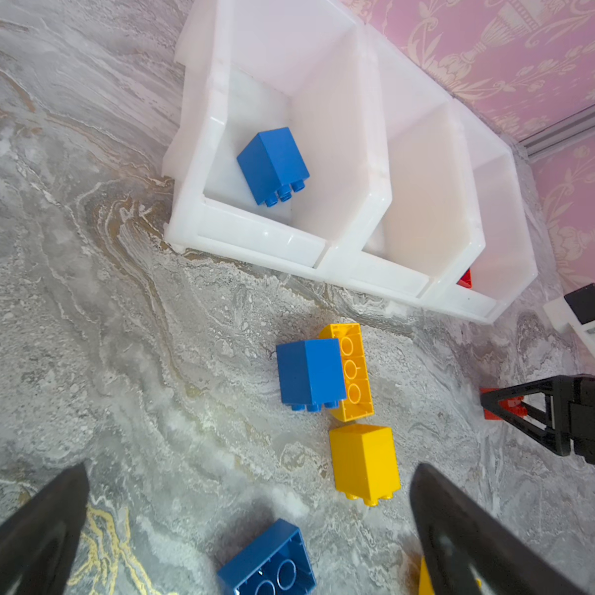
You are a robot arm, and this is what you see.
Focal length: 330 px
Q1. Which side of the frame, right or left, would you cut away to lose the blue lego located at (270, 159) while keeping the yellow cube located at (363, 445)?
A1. Left

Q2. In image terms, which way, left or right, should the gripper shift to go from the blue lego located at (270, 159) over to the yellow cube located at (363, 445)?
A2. Right

